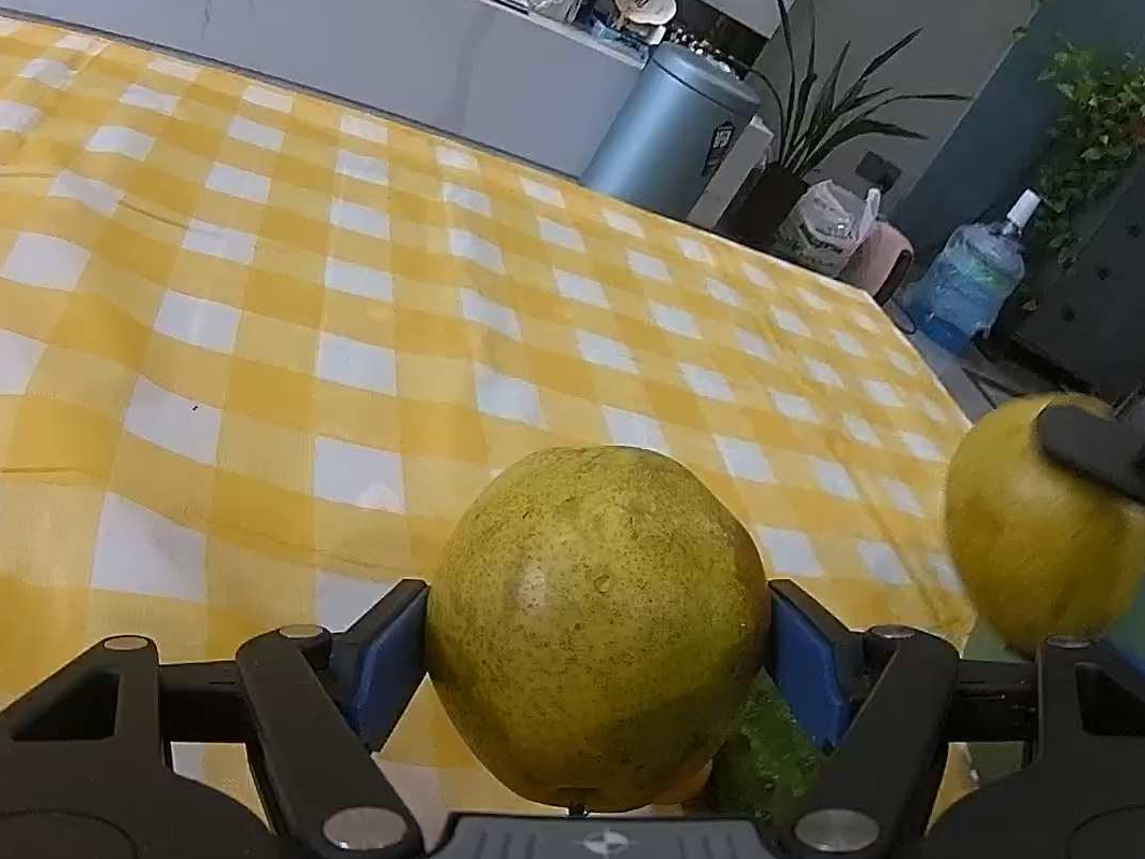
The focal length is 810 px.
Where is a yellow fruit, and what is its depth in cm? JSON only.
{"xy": [597, 610], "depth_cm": 11.4}
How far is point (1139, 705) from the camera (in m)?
0.07
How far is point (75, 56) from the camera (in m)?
0.33
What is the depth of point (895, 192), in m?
2.35
